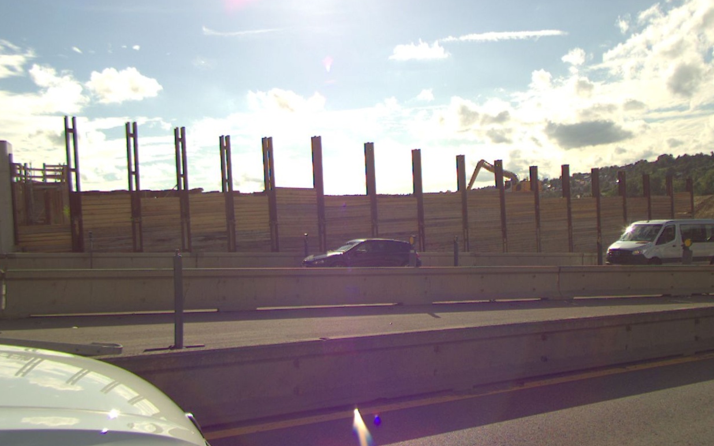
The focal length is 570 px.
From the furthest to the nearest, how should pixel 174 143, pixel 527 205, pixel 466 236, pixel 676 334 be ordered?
1. pixel 527 205
2. pixel 466 236
3. pixel 174 143
4. pixel 676 334

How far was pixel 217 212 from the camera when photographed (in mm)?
24300

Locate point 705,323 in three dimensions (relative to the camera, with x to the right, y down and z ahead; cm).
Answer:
(490, 137, 806)

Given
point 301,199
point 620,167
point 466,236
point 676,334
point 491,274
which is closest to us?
point 676,334

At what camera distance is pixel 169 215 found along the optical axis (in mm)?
23142

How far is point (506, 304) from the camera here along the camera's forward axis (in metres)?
12.2

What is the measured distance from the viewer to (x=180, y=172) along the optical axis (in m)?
23.5

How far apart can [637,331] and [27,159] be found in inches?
1399

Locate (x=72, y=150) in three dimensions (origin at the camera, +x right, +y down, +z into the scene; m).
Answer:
(-10.74, -2.64, 21.32)

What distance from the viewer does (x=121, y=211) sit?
22130 mm

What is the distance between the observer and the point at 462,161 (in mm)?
32221

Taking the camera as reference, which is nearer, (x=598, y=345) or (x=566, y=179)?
(x=598, y=345)

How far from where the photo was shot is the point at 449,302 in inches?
487

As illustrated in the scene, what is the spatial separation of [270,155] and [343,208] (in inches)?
177

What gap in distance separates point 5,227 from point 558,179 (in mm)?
31222

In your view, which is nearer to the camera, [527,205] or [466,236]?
[466,236]

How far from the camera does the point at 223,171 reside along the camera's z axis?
2459cm

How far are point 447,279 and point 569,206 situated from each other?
27248 millimetres

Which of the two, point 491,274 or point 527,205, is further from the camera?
point 527,205

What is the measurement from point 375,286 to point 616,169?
33939 millimetres

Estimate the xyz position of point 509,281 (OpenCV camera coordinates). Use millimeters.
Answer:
(3683, 1362, 13749)

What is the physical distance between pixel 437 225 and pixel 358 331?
23.2 metres

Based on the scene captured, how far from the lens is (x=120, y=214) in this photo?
72.6 feet
